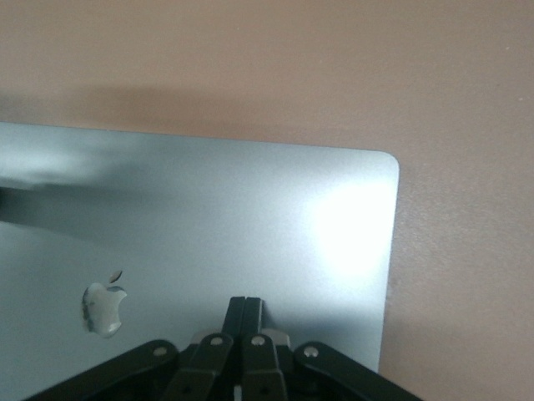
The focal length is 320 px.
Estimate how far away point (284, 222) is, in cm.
16.9
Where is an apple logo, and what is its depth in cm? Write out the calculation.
Location: (101, 300)
Endpoints: (97, 333), (105, 287)
Apparent span = sqrt((105 - 97)**2 + (333 - 287)**2) = 47 px
Physical span ~ 2.5 cm
Distance from the camera = focal length * physical span / apparent span = 320 * 2.5 / 47 = 17.0 cm
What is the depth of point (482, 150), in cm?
16.6
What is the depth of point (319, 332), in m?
0.155
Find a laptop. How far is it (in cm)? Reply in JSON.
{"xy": [171, 225], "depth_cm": 18.0}
